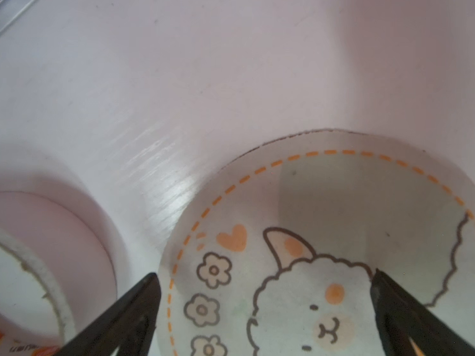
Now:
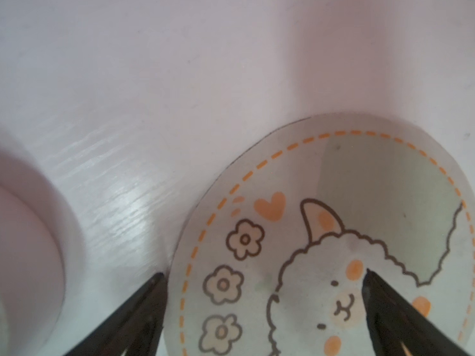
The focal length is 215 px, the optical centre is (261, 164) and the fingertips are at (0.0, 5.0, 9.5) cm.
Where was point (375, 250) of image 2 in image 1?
[355, 273]
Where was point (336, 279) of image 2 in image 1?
[315, 303]
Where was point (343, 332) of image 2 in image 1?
[332, 354]
